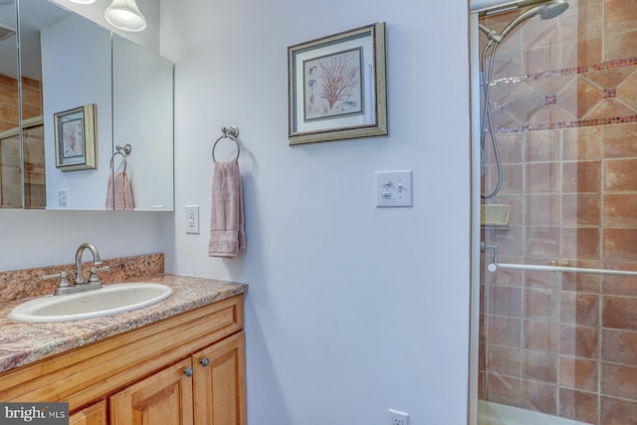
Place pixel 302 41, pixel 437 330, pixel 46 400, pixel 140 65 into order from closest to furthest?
pixel 46 400
pixel 437 330
pixel 302 41
pixel 140 65

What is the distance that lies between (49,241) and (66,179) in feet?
0.79

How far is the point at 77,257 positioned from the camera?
1.21m

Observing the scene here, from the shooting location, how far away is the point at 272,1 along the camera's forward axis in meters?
1.32

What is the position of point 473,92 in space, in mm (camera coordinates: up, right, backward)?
(385, 494, -1028)

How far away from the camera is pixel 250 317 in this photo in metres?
1.37

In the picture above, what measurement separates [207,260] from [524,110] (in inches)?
59.9

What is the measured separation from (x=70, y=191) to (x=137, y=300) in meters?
0.50

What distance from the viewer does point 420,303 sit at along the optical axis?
1.07 meters

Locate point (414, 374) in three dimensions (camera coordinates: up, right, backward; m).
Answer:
(-0.54, 0.32, -1.08)

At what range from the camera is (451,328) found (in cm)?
103

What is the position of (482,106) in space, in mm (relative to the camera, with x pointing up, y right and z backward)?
(357, 553, -1088)

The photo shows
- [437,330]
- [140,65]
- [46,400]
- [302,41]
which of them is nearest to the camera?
[46,400]

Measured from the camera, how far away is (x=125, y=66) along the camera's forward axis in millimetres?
1437

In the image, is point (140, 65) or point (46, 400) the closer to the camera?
point (46, 400)

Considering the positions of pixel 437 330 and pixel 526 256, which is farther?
pixel 526 256

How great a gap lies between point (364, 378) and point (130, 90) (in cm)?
156

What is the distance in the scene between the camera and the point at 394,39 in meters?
1.09

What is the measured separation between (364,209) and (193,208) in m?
0.84

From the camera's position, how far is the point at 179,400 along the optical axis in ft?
3.53

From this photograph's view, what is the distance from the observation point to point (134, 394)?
3.07 feet

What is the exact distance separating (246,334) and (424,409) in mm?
743

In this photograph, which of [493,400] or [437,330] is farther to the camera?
[493,400]
